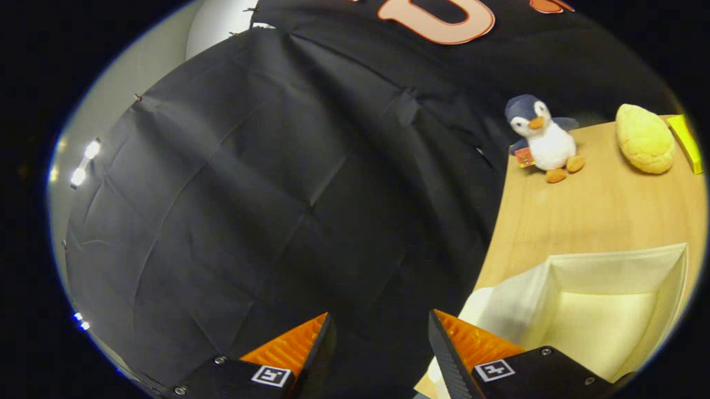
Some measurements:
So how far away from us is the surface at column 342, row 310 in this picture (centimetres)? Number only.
55.9

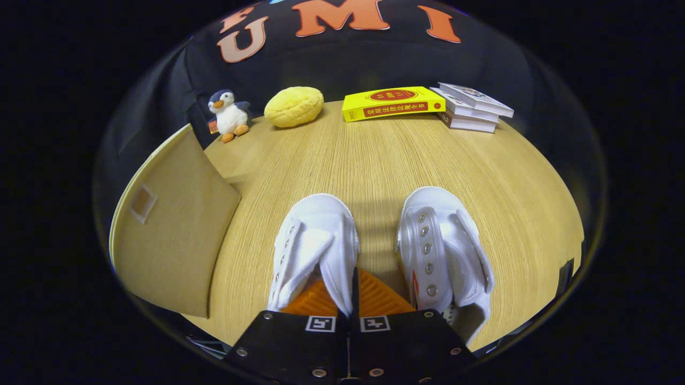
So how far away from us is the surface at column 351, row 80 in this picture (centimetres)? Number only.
52.8

